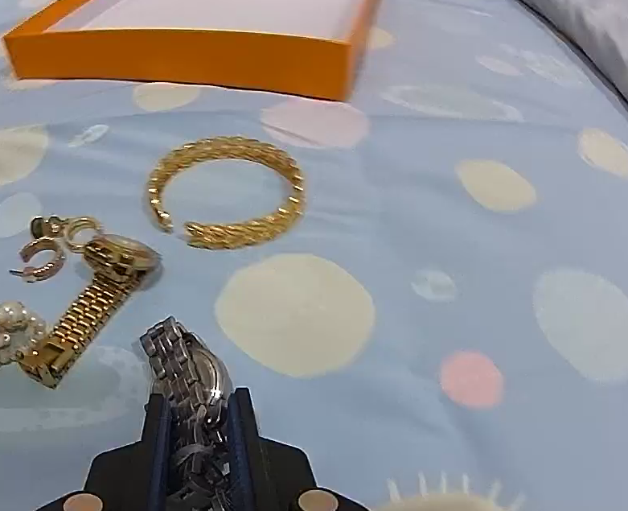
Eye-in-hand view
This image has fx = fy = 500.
estimated depth of the spot at (500,486): 11.9 cm
distance the spot at (500,486) to the spot at (43,97): 28.2 cm
depth to the spot at (97,413): 12.6 cm
camera-to-spot at (384,482) distance: 11.9 cm
the spot at (97,413) / the spot at (384,482) distance: 8.1 cm
